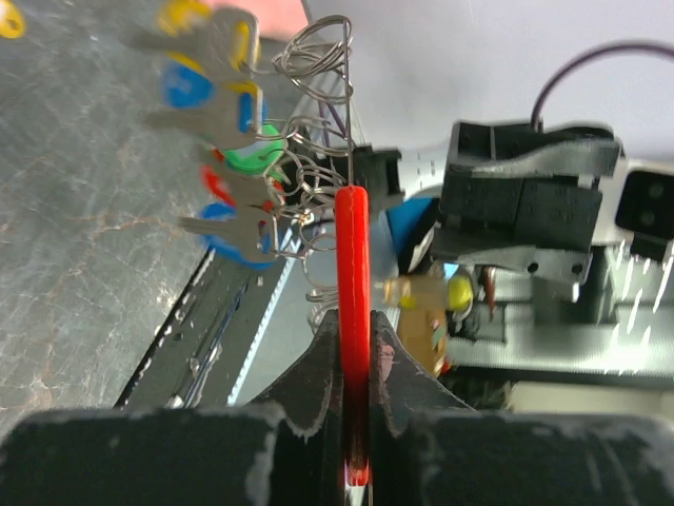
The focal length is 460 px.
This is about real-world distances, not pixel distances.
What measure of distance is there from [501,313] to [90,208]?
4274 mm

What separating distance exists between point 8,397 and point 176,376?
0.450 feet

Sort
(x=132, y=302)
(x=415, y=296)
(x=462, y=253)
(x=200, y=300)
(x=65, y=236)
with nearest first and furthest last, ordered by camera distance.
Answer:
1. (x=462, y=253)
2. (x=65, y=236)
3. (x=132, y=302)
4. (x=200, y=300)
5. (x=415, y=296)

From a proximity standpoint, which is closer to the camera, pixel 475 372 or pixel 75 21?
pixel 75 21

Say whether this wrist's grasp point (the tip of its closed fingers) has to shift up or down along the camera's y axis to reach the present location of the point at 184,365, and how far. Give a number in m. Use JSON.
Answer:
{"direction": "down", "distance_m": 0.081}

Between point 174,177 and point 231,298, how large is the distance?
0.137m

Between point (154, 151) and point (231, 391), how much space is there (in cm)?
24.3

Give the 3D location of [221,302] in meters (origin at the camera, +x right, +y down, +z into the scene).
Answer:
(-0.115, 0.049, 0.465)

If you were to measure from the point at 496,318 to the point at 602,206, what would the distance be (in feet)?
13.613

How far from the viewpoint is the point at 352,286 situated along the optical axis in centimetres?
9.2

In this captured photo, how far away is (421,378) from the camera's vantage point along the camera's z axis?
0.083 metres

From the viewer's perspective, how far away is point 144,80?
1.246ft

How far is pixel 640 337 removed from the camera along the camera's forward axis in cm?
376.5

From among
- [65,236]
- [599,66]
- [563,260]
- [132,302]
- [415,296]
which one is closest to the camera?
[563,260]

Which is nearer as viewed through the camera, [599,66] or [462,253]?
[462,253]

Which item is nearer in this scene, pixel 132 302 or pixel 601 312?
pixel 132 302

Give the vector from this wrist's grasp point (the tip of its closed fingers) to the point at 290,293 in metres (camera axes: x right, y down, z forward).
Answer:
(-0.067, 0.033, 0.443)

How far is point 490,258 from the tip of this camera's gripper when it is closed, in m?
0.133

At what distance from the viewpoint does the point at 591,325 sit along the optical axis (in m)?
3.932

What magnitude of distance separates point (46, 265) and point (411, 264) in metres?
0.764

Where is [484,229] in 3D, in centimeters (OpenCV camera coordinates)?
(9.9, -1.6, 29.8)

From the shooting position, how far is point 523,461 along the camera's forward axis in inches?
1.17

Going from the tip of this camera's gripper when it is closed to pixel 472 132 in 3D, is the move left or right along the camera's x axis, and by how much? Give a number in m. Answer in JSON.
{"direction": "right", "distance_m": 0.077}

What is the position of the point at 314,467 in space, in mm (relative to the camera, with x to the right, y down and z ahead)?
(-2, 24, 50)

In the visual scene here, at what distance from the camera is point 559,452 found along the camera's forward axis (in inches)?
1.18

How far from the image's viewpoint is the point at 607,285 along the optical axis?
13.239ft

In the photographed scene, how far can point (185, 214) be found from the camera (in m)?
0.420
